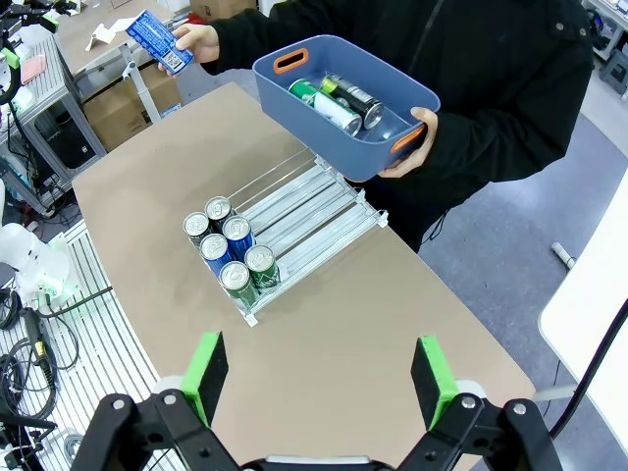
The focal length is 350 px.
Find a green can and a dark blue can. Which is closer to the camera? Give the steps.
Green can: pixel (345, 118), depth: about 52.8 cm
Dark blue can: pixel (236, 228), depth: about 63.3 cm
Compare the depths: 52.8 < 63.3
Answer: green can
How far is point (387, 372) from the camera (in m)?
0.651
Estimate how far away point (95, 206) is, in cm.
83.0
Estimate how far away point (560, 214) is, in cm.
185.3
